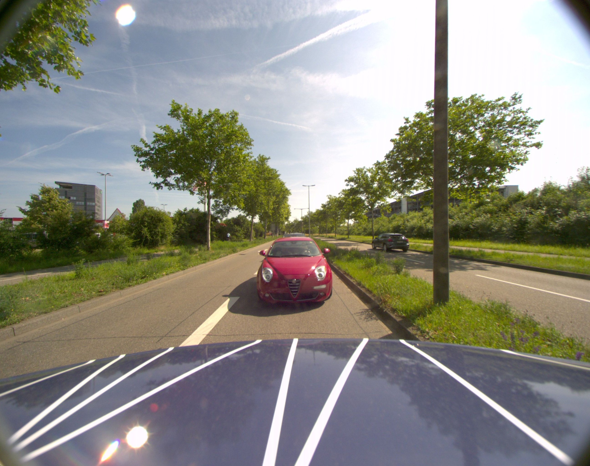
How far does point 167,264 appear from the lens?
1008 centimetres

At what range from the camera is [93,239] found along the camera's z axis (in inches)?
589

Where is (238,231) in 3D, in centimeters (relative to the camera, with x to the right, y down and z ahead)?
(-1399, -94, 5028)

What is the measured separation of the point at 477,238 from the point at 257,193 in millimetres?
27827

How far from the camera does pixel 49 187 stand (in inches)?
716

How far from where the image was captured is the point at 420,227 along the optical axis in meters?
36.6

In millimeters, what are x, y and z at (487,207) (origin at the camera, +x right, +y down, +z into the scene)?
(25497, -3689, 27568)

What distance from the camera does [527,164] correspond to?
13914 mm

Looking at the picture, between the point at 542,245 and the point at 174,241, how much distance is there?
3545 cm

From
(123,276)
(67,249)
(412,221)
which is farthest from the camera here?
(412,221)

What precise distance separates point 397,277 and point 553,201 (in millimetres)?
25850

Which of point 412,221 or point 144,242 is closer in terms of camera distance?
point 144,242

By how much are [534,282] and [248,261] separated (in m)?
12.5

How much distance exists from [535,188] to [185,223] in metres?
42.5

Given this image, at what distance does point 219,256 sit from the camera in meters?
13.8

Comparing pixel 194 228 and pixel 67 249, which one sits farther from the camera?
pixel 194 228

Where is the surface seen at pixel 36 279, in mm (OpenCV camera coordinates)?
(-10332, 1770, 8232)

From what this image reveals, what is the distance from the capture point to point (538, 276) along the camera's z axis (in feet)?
26.2

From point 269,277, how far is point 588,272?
11.4m

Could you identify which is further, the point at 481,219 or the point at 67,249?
the point at 481,219

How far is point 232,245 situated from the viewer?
68.5 feet

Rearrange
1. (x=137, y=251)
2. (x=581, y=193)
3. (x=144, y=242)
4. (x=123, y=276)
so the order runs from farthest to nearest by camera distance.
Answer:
1. (x=581, y=193)
2. (x=144, y=242)
3. (x=137, y=251)
4. (x=123, y=276)

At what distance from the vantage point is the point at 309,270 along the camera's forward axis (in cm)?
459
